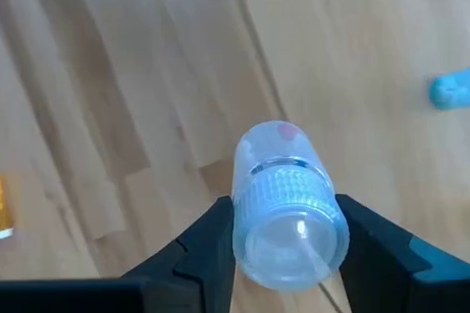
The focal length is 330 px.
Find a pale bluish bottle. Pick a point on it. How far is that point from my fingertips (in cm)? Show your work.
Where the fingertips would meet: at (287, 209), depth ≈ 10.9 cm
Pale bluish bottle: at (291, 229), depth ≈ 8.6 cm
Forward = object depth − fingertip depth = 8.6 − 10.9 = -2.3 cm
Right of the fingertips ≈ -0.1 cm
Down from the fingertips ≈ 0.1 cm
Straight-line distance = √(forward² + right² + down²) = √((-2.3)² + (-0.1)² + 0.1²) = 2.3 cm
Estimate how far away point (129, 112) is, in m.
0.332
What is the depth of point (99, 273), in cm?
33.1
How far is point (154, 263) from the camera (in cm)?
6.4
